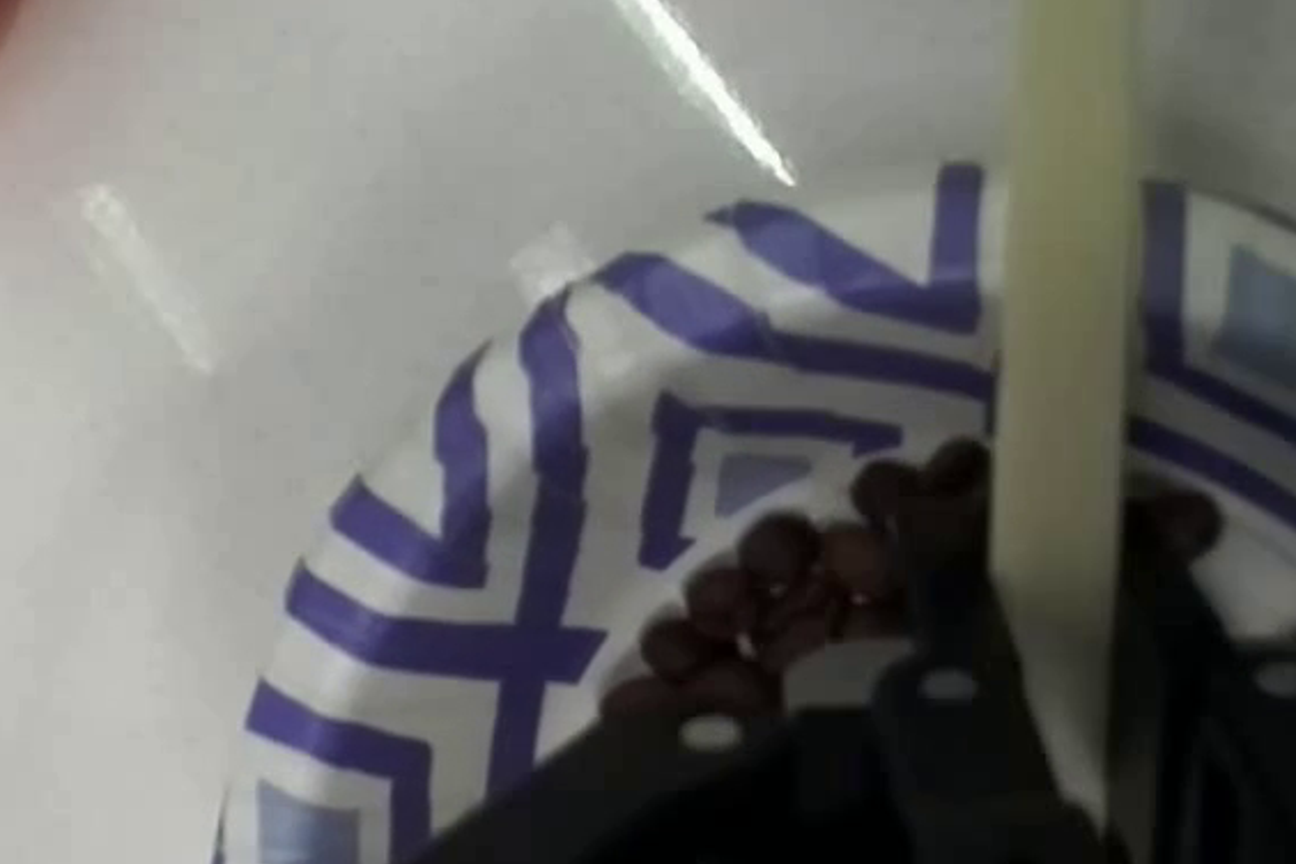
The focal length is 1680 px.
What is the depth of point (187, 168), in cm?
20.4
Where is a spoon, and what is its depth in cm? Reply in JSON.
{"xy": [1069, 336], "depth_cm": 15.1}
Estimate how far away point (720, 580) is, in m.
0.187
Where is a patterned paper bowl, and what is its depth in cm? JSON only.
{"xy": [541, 614], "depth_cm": 18.4}
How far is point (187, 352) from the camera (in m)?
0.204
